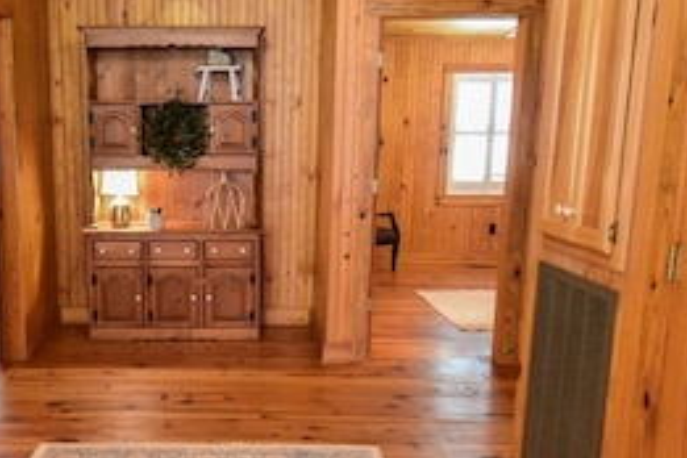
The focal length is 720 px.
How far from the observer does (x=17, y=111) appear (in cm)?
436

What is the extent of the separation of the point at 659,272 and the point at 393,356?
2.99m

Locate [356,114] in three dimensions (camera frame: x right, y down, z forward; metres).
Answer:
(0.04, -0.70, 4.68)

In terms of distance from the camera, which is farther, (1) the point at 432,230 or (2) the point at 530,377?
(1) the point at 432,230

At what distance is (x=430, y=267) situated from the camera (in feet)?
28.1

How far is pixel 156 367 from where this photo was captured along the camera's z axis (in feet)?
14.8

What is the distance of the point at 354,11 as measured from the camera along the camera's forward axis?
181 inches

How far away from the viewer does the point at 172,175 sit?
5587 mm

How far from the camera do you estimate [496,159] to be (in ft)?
29.6

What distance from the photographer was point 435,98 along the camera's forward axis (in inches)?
345

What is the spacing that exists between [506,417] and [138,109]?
11.0 feet

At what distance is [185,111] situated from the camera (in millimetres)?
5299

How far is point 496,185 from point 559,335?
252 inches

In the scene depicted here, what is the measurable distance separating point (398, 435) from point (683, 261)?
193cm

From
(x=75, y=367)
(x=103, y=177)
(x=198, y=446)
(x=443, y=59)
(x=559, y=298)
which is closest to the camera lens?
(x=559, y=298)

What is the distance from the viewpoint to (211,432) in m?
3.52

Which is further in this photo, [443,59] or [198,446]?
[443,59]

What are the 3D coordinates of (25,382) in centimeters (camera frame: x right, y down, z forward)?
(-195, 94, 410)

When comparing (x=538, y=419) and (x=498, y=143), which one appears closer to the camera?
(x=538, y=419)

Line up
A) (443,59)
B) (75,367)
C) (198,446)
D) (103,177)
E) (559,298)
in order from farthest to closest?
(443,59) → (103,177) → (75,367) → (198,446) → (559,298)

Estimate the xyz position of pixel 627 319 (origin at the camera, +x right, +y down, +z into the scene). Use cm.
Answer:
(83, 28, 233)

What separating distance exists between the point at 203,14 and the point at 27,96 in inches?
60.1

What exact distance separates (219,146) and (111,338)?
167cm
